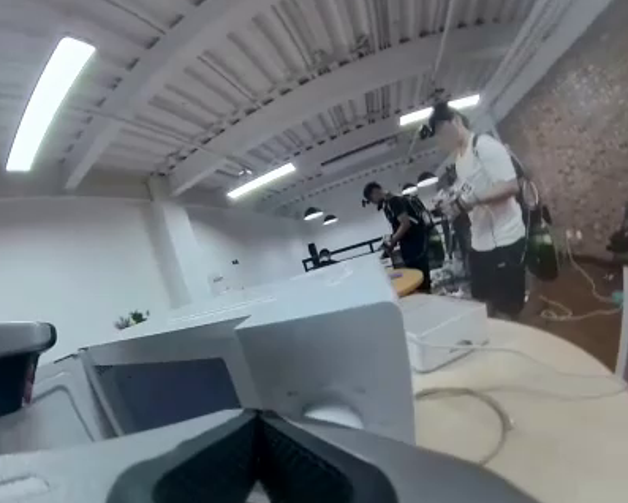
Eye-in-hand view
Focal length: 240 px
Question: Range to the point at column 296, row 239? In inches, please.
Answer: 205 in

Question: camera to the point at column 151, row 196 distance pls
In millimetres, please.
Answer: 2932 mm

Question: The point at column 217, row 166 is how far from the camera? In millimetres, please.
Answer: 3019 mm

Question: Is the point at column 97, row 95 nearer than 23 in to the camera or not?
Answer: no

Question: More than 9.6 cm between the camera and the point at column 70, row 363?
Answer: yes

